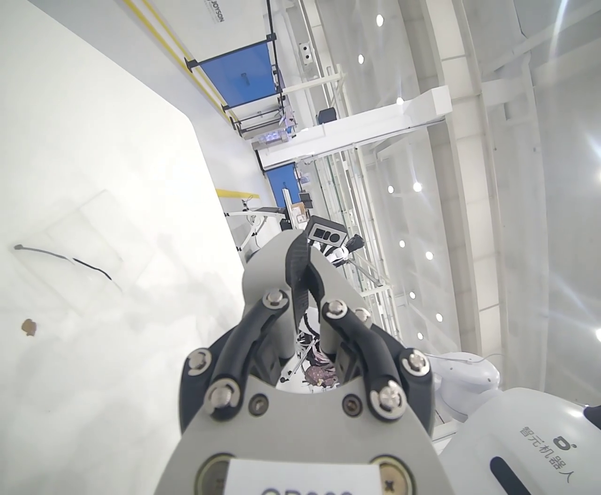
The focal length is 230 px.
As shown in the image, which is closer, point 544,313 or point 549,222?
point 549,222

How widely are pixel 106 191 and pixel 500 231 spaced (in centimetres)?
478.0

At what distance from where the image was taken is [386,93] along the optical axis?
4461 mm

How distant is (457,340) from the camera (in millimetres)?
4847

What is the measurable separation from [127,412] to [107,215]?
0.23 m

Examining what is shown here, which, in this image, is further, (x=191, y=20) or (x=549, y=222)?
(x=549, y=222)

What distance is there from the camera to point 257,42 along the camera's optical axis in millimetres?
2709

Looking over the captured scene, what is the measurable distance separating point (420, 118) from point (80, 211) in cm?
460.1

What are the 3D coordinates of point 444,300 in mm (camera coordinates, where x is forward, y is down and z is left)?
(4947, 1188, -3086)

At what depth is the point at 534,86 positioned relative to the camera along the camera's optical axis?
242.6 centimetres

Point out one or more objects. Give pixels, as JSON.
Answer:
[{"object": "see-through plastic sheet", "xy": [93, 220]}]

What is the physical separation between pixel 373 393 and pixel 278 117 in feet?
19.19

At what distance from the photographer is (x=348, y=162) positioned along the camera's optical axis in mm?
5973

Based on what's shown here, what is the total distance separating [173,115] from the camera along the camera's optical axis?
53.2cm

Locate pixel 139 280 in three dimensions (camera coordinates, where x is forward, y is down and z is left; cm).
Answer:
(29.8, 4.4, 22.8)

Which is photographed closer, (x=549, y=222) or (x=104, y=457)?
(x=104, y=457)

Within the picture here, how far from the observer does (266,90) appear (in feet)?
13.01

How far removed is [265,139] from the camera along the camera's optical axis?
527.1 centimetres
